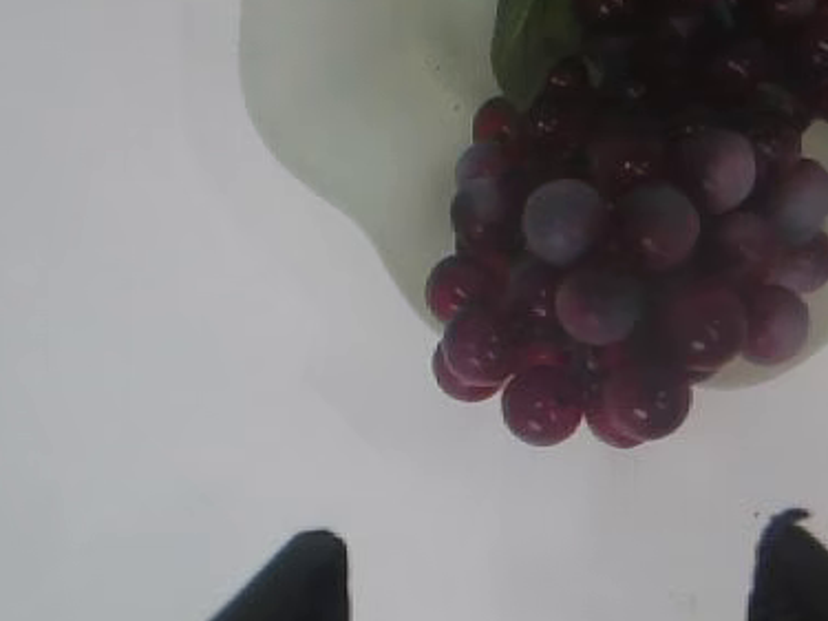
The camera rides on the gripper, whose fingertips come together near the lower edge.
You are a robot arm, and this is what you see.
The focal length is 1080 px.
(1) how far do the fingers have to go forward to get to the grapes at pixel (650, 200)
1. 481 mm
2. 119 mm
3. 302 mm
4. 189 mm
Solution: 2
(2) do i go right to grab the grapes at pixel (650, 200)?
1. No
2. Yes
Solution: 2
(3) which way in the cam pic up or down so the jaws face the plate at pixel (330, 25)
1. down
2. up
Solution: 2
